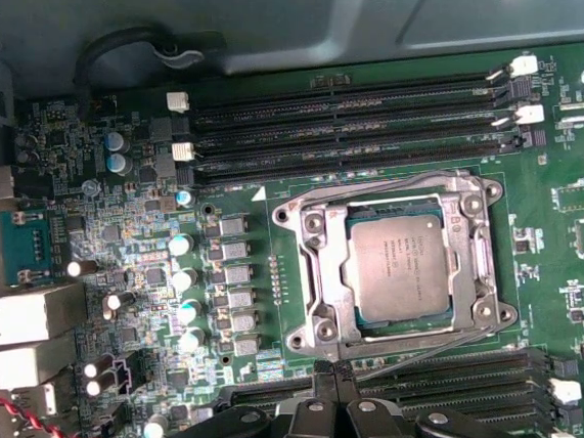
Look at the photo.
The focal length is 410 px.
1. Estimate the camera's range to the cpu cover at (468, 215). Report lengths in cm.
17.2 cm
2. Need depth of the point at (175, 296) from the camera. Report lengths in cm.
17.8 cm
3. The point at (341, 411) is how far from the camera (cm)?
11.5 cm
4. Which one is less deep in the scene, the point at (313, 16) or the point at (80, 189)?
the point at (313, 16)
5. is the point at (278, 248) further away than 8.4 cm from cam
yes
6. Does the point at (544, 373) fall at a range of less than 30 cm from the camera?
yes
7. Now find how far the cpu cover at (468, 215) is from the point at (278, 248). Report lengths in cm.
8.4 cm
